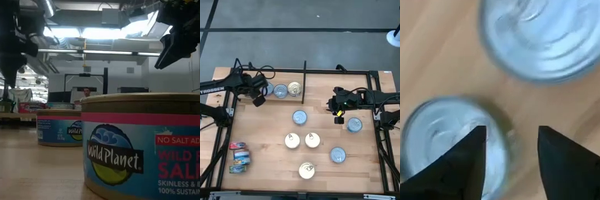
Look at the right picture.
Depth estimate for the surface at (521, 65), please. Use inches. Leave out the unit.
6.0
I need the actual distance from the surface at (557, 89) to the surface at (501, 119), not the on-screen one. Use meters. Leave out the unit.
0.048
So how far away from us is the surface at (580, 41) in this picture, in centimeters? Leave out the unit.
14.2
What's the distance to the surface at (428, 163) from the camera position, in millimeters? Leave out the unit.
185
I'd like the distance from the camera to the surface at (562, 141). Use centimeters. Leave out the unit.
8.8
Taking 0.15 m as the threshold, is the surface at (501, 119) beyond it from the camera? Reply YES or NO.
YES
